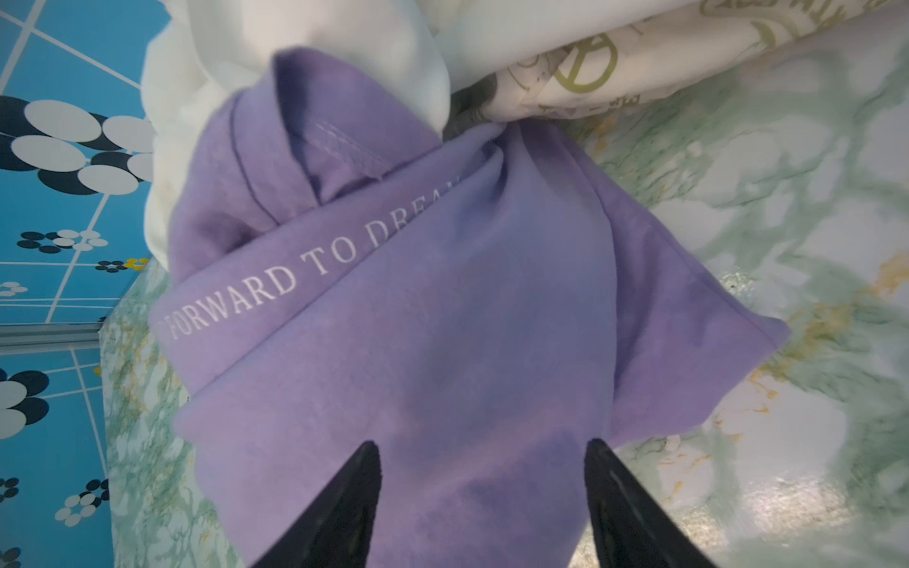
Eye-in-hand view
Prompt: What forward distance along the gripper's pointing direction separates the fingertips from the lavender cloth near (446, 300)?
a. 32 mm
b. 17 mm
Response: a

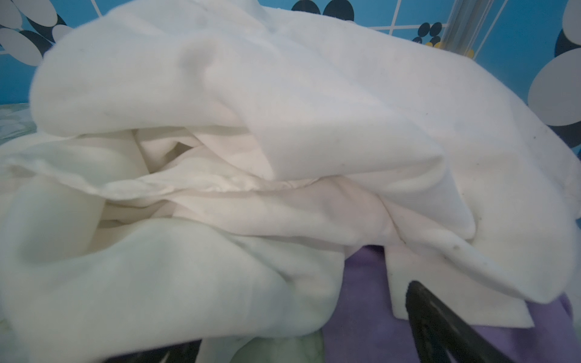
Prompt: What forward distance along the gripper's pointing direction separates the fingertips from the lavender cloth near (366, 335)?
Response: 7 mm

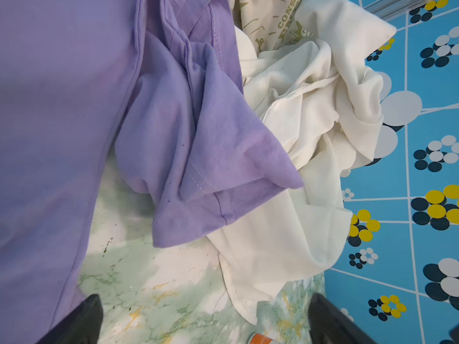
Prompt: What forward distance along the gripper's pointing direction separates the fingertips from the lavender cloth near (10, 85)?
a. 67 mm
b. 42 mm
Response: a

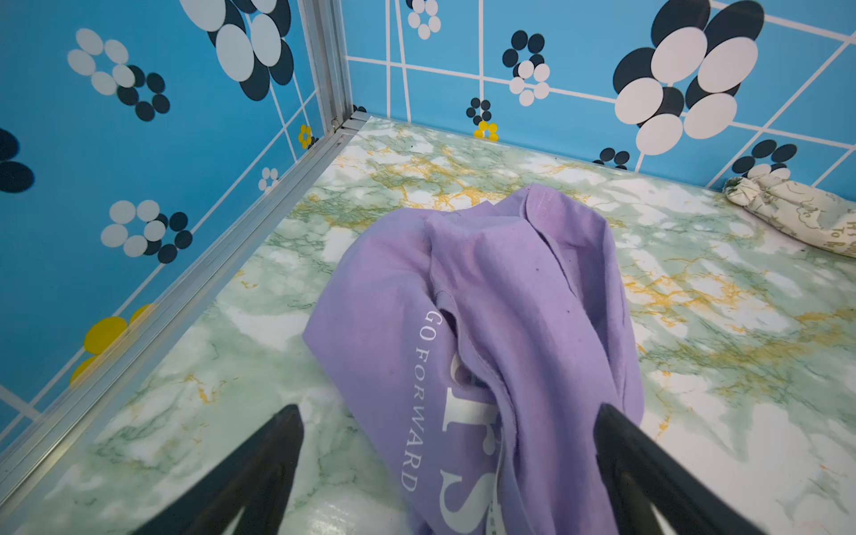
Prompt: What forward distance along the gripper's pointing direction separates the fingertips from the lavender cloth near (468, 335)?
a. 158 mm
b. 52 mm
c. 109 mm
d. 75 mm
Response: d

